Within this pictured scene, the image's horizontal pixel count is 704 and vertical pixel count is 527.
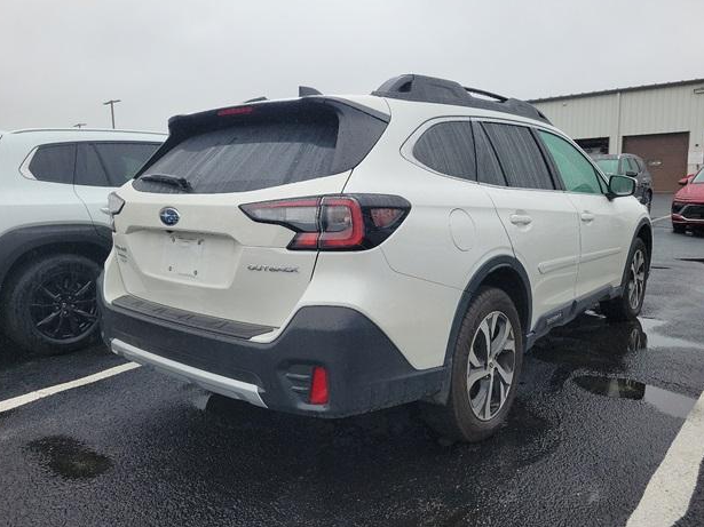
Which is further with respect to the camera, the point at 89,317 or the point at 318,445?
the point at 89,317

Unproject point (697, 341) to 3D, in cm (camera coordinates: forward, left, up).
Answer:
(471, -289, -65)

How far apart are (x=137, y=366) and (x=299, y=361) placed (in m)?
2.43

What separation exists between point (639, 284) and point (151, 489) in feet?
15.7

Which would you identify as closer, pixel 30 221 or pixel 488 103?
pixel 488 103

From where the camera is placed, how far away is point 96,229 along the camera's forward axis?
443 centimetres

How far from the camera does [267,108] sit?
8.73ft

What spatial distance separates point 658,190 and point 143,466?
98.7 feet

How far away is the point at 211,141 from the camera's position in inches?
115

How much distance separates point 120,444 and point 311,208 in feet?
5.77

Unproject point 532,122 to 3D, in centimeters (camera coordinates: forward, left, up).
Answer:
(384, -123, 96)

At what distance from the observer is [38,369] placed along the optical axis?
410 cm

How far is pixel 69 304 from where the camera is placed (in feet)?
14.4

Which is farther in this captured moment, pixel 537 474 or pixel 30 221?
pixel 30 221

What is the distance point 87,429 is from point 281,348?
5.41ft

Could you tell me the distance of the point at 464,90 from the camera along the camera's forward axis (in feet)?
10.5

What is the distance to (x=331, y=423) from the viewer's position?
3.16 m

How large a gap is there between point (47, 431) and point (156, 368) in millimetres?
961

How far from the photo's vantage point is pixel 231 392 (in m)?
2.35

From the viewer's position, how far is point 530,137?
376 cm

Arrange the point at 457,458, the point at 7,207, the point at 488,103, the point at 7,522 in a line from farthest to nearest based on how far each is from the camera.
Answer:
the point at 7,207 > the point at 488,103 > the point at 457,458 > the point at 7,522

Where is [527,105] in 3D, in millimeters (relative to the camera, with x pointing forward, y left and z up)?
(3933, -1222, 1103)

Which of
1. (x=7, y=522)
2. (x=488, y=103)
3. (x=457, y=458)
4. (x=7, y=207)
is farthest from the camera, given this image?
(x=7, y=207)
